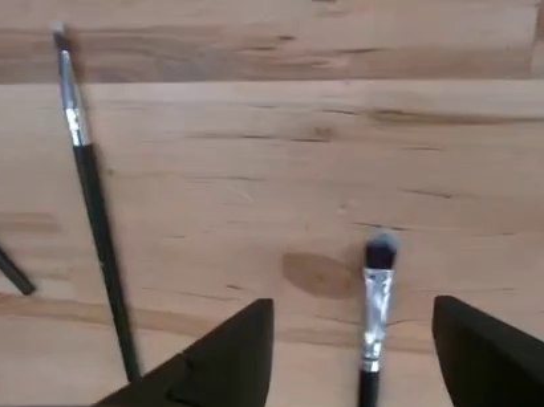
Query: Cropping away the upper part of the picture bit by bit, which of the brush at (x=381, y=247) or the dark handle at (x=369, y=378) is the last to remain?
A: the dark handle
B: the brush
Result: A: the dark handle
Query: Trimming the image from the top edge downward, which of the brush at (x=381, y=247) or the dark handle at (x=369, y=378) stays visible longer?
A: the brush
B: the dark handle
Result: B: the dark handle
